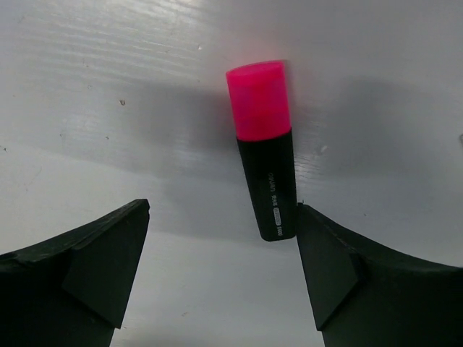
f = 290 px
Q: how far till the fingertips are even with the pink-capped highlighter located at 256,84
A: 2.8 cm
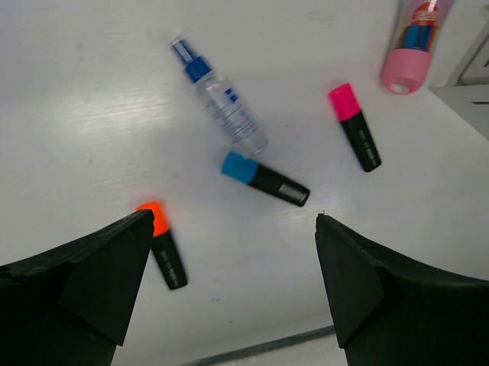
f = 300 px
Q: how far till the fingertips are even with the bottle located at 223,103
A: 15.8 cm
